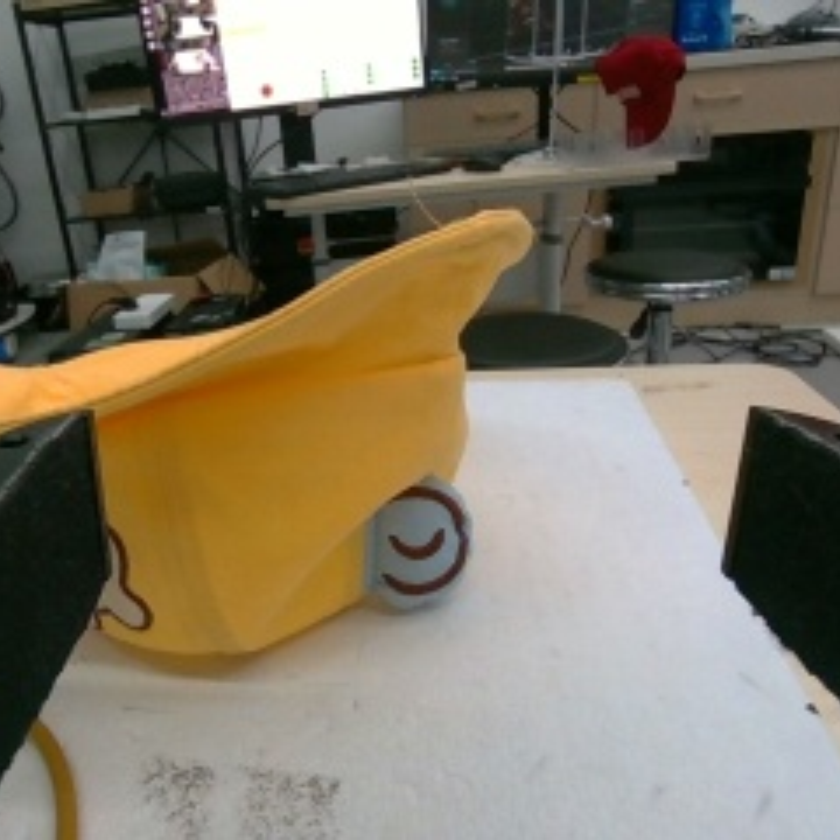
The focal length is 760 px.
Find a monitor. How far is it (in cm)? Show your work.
Location: (246, 57)
Edge pixels: (148, 59), (421, 59)
Apparent size = 421 − 148 = 273 px
Real size ≈ 60.7 cm
Depth = focal length × real size ÷ apparent size = 760 × 60.7 ÷ 273 = 169.0 cm
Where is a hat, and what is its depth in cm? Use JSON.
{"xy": [642, 68], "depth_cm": 142.3}
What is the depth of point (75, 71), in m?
3.172
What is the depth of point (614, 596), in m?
0.251
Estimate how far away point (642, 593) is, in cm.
25.2
